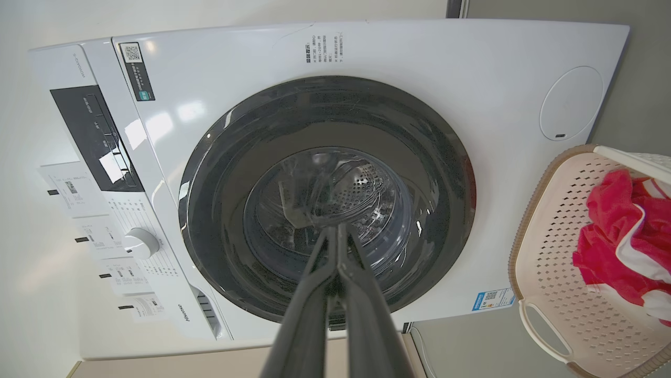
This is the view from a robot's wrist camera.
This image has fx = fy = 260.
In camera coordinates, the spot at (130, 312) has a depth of 627 millimeters.
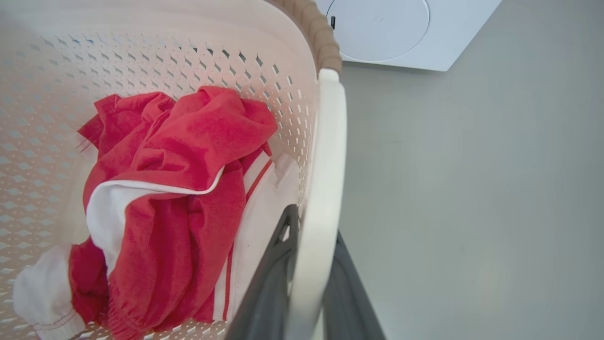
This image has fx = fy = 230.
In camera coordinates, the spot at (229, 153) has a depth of 159 millimeters.
